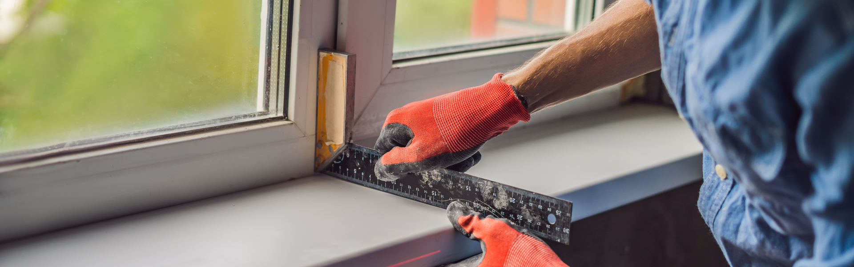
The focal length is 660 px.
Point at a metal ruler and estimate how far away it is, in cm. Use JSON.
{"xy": [461, 190], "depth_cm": 77.9}
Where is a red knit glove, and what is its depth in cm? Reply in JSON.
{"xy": [446, 128], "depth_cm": 74.2}
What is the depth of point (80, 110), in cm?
68.4
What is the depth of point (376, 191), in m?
0.834
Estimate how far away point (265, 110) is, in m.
0.825
